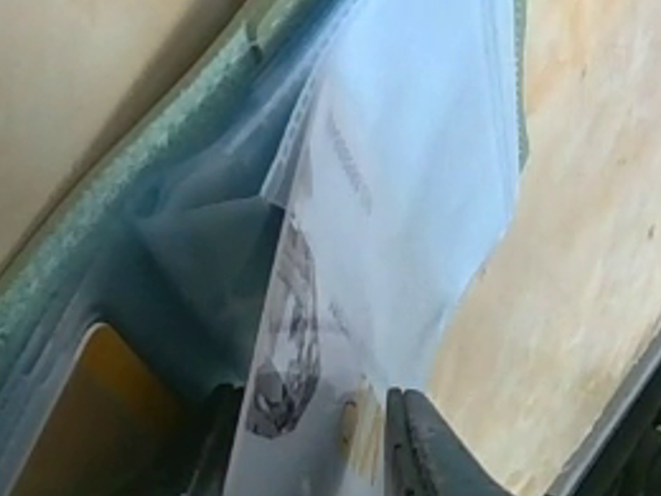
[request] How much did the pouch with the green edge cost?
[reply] I can't tell what it cost from the photo.
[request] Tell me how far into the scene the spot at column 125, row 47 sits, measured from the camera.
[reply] 113 millimeters
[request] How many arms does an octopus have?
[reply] An octopus has eight arms.
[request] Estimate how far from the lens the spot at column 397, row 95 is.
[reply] 147 millimeters
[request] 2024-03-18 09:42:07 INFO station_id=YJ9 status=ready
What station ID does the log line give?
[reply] The station ID is YJ9.
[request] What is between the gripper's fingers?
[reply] A clear plastic sleeve or packet with printing on it is between the fingers.
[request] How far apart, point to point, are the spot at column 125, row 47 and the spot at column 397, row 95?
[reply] 45 millimeters
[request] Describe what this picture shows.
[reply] A close-up from a gripper shows its dark fingers around a clear, printed plastic sheet at an open pouch with a green edge, on a pale wood-like surface.
